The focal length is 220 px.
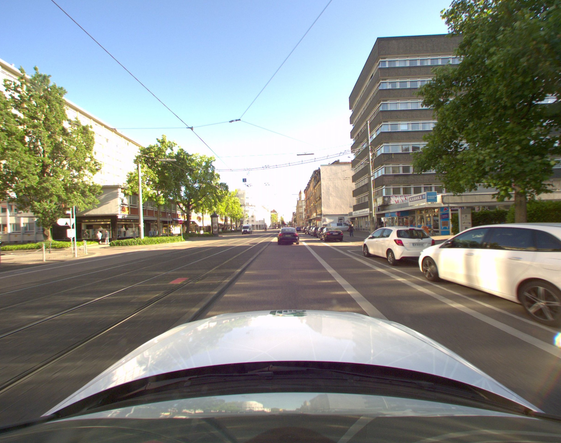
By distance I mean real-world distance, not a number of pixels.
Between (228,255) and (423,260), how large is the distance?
28.2ft

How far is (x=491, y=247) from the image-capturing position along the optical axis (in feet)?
13.9

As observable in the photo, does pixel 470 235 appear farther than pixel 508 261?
Yes

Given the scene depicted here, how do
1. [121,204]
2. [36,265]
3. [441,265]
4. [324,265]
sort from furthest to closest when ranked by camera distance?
[121,204]
[36,265]
[324,265]
[441,265]

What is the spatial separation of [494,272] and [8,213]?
2619 inches

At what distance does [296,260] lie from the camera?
9.74 meters

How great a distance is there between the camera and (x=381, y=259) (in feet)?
30.7

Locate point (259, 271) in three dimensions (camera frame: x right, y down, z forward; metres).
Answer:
(-0.69, 1.65, 7.50)

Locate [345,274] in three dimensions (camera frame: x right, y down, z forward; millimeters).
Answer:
(1983, 1598, 6664)

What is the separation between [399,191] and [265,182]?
980 inches

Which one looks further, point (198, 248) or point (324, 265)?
point (198, 248)

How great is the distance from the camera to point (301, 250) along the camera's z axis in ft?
45.6

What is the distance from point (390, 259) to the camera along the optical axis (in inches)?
337

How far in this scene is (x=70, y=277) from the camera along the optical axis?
7.05 meters

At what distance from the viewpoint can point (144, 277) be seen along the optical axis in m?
6.79

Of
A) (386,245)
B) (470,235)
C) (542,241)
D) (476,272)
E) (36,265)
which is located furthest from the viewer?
(36,265)

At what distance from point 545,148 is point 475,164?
10.5 ft

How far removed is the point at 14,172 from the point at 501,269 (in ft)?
131

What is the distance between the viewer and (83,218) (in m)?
33.6

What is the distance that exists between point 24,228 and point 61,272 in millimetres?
51974

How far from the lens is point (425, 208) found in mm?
22786

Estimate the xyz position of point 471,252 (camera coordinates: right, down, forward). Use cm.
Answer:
(405, 65, 462)

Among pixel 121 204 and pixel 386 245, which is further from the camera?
pixel 121 204
